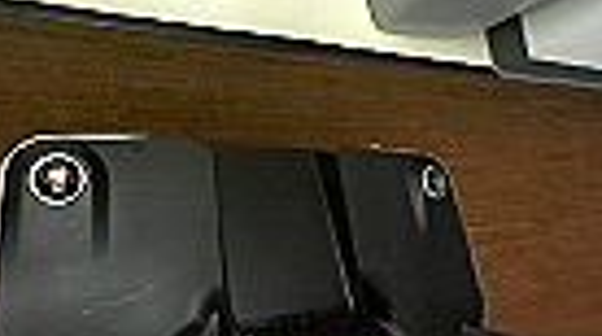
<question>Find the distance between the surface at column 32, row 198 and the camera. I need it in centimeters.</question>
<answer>39.2 centimeters.</answer>
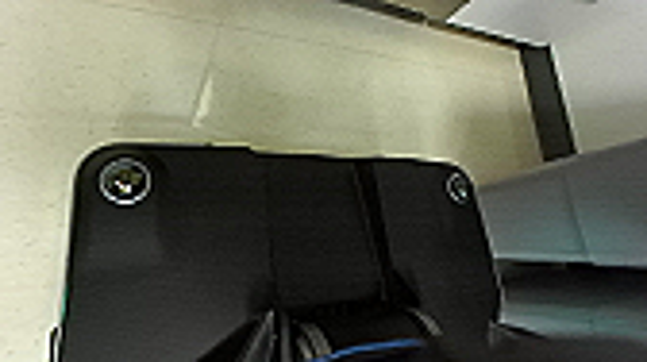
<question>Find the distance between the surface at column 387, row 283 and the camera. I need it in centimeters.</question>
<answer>53.8 centimeters.</answer>
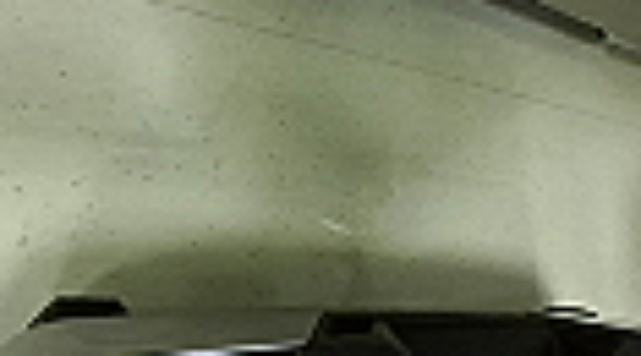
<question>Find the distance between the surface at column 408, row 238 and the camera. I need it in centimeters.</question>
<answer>67.2 centimeters.</answer>
